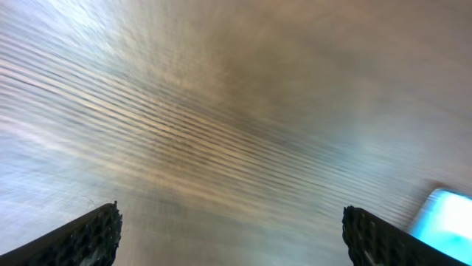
Input: How far is the phone displaced vertically from the end effector's aim, in the end effector frame?
Output: I'd say 0.060 m down.
Input: How far away along the pointing direction is the phone from the gripper fingertips?
Output: Roughly 0.051 m ahead of the tips.
Input: Tell me which way, left or right, the TCP should go for the phone.
Output: That's right.
